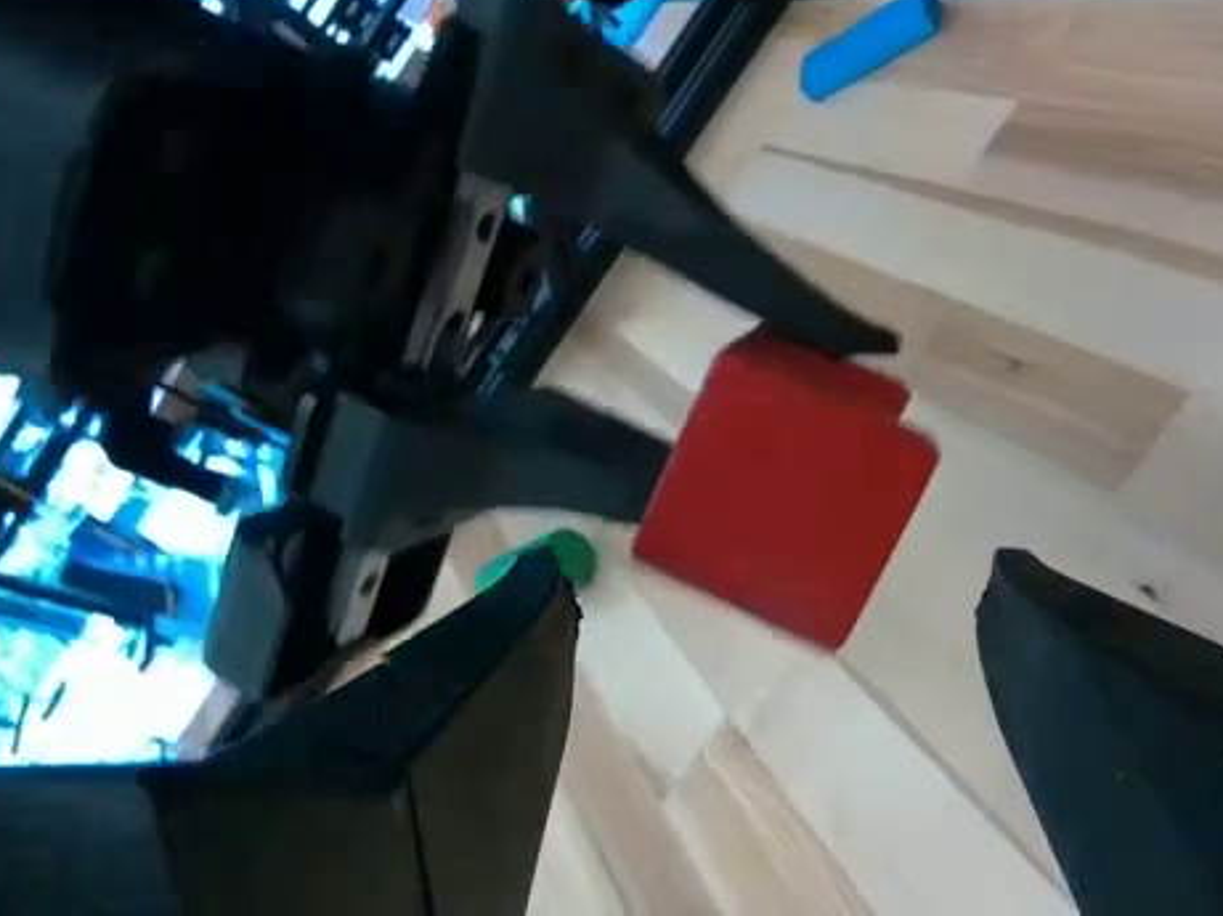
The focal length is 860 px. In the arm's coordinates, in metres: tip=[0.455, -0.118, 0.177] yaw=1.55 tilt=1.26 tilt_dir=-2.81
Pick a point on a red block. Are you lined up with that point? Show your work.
Red block: pixel (797, 476)
Spot straight below the gripper: (774, 596)
Offset right in the picture ≈ 0.013 m
Offset up in the picture ≈ 0.007 m
Picture right, in the arm's axes = (cos(yaw), sin(yaw)) = (cos(1.55), sin(1.55)) = (0.021, 1.000)
Picture up, in the arm's axes = (-sin(yaw), cos(yaw)) = (-1.000, 0.021)
Move = offset right × picture right + offset up × picture up = 0.013 × (0.021, 1.000) + 0.007 × (-1.000, 0.021) = (-0.007, 0.013) m
Target = tip + move = (0.455, -0.118) + (-0.007, 0.013) = (0.448, -0.105) m
Length of the move = √((-0.007)² + 0.013²) = 0.015 m
Lined up (within 0.02 m)? 0.015 < 0.02, so yes
